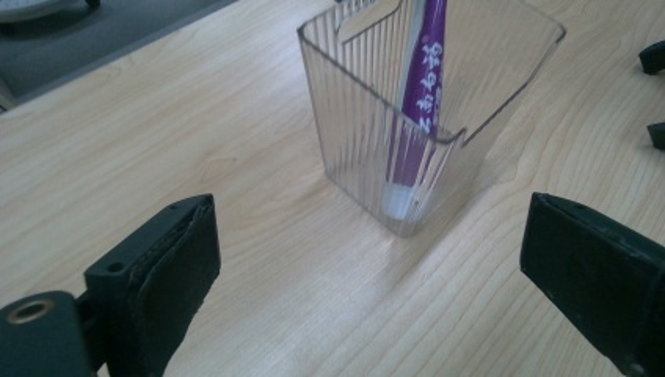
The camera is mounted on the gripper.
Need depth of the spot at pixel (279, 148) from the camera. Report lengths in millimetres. 271 millimetres.
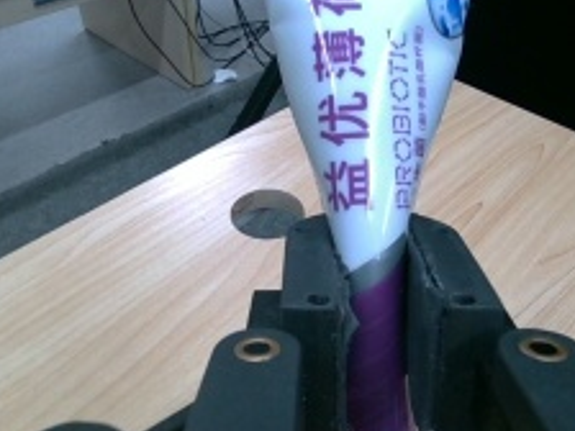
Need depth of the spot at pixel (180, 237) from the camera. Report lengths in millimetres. 357 millimetres.
